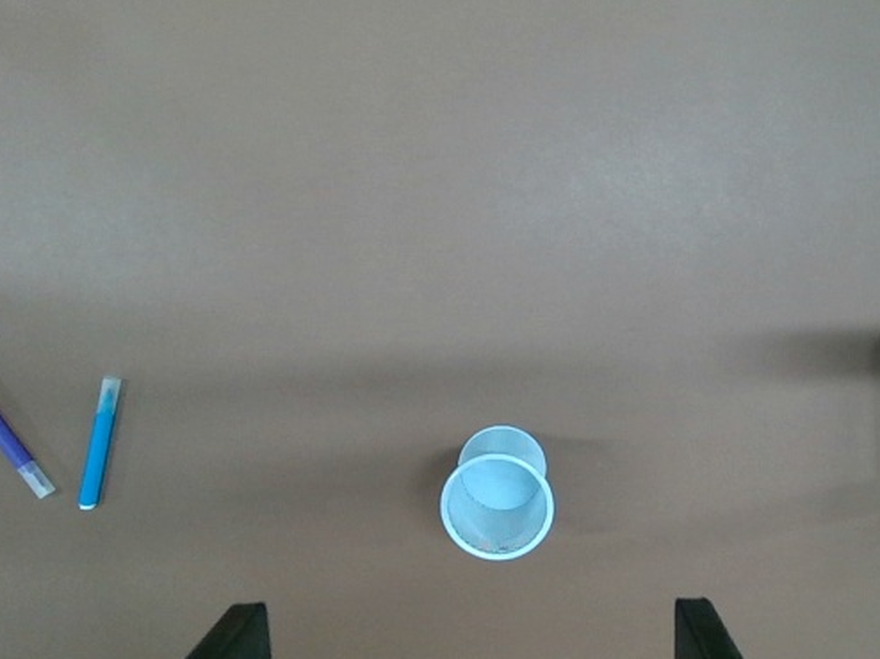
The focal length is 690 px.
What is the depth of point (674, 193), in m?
0.60
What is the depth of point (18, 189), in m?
0.62
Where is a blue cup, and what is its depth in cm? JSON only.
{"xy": [501, 508], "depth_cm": 62.8}
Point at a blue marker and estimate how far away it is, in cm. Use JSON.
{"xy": [102, 442], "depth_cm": 64.6}
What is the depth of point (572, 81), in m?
0.59
